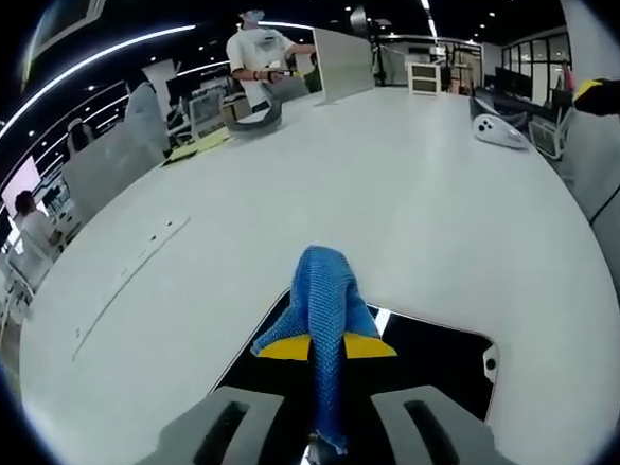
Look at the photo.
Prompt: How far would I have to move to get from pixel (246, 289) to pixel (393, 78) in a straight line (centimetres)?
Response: 208 cm

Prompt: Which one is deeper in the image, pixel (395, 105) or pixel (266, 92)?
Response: Pixel (266, 92)

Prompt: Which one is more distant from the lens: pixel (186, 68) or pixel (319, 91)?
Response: Pixel (186, 68)

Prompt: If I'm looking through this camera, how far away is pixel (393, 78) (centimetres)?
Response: 152 cm

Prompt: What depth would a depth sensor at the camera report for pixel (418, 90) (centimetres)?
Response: 94 cm

